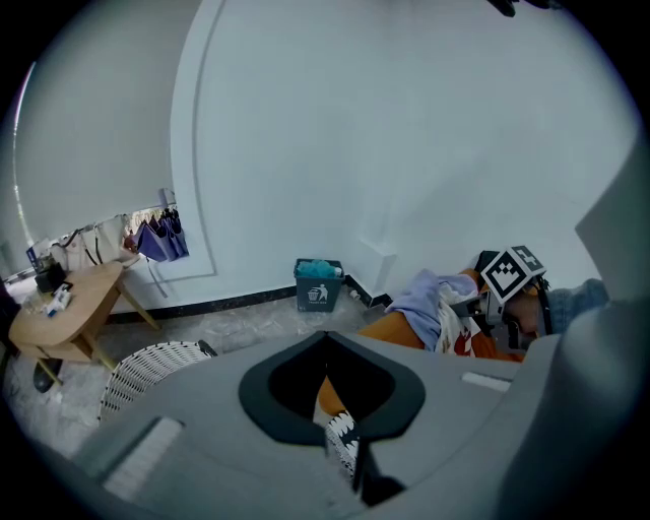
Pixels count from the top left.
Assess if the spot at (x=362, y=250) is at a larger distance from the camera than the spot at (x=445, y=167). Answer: yes
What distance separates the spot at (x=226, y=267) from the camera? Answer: From the viewpoint of this photo, the spot at (x=226, y=267) is 71.7 cm away.
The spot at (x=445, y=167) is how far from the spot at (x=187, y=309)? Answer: As the crow flies, the spot at (x=187, y=309) to the spot at (x=445, y=167) is 152.1 cm.
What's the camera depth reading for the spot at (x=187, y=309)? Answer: The camera sees the spot at (x=187, y=309) at a depth of 69.6 cm.
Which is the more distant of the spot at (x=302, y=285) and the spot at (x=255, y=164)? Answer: Comparing the spot at (x=255, y=164) and the spot at (x=302, y=285), the more distant object is the spot at (x=302, y=285).
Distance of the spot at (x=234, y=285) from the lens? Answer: The spot at (x=234, y=285) appears at a camera distance of 78.1 cm.
